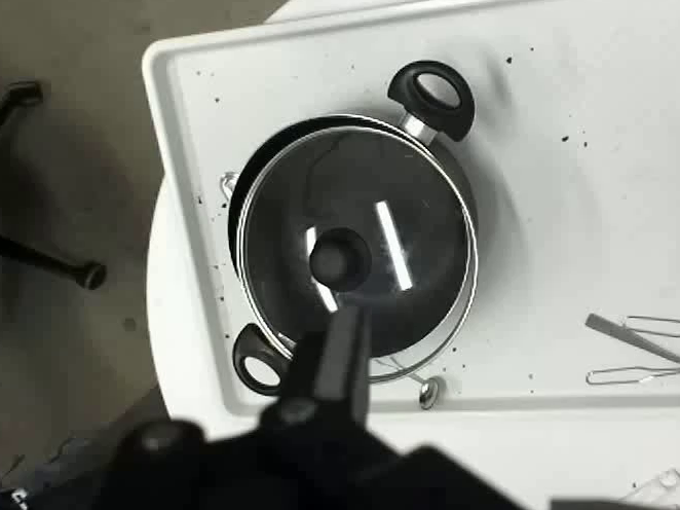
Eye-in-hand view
The true width of the dark knob at (340, 255) is 2 in.
